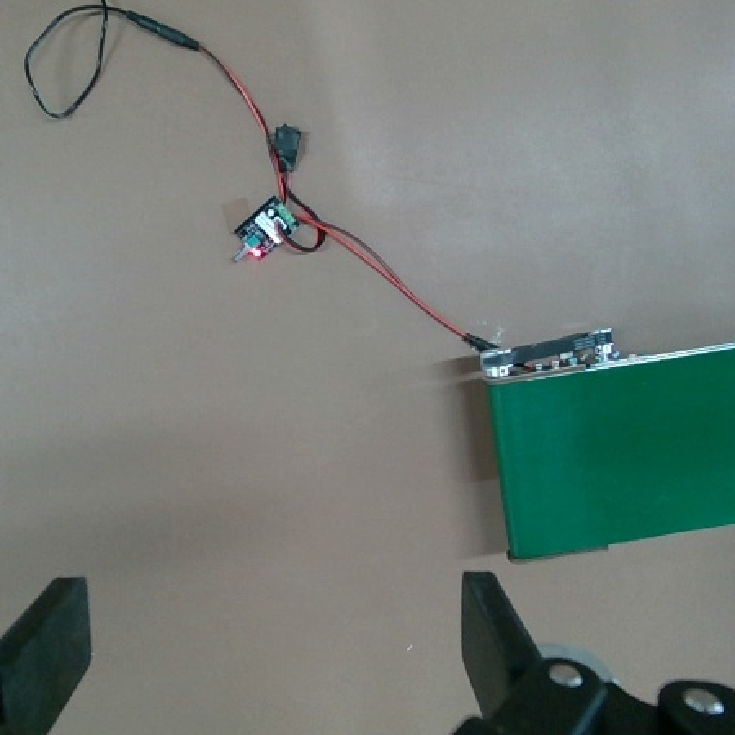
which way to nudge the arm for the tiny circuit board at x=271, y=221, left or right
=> left
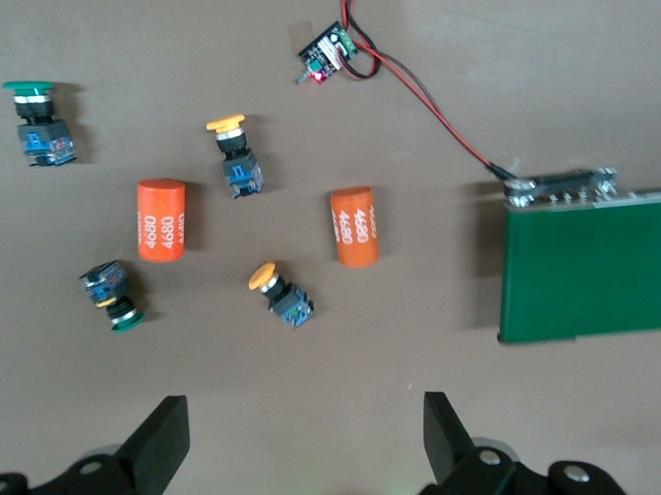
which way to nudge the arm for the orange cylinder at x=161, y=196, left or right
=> left
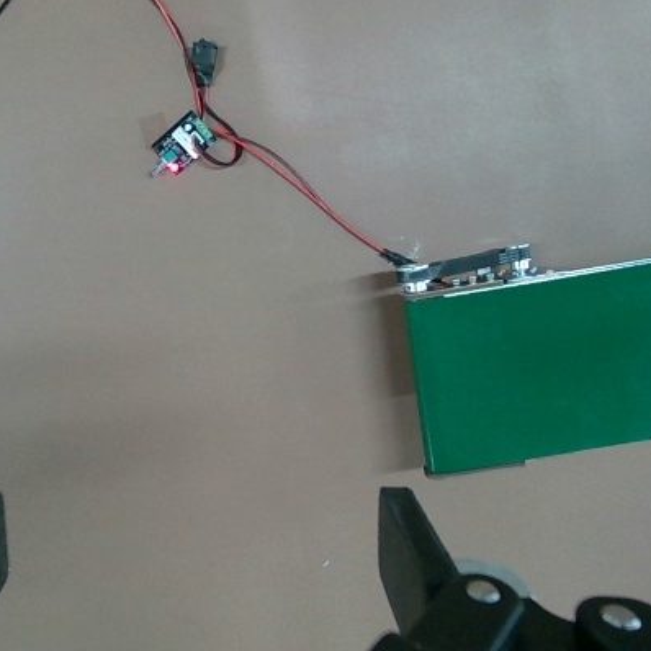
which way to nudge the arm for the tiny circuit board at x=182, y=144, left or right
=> left
